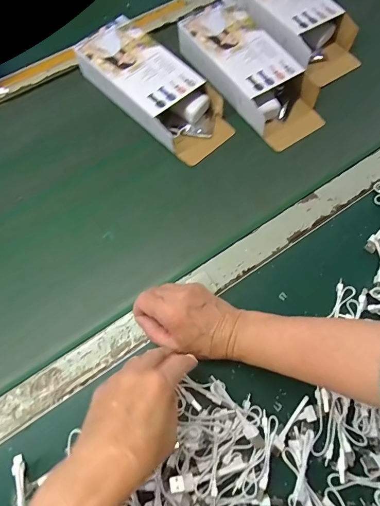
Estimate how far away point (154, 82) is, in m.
0.482
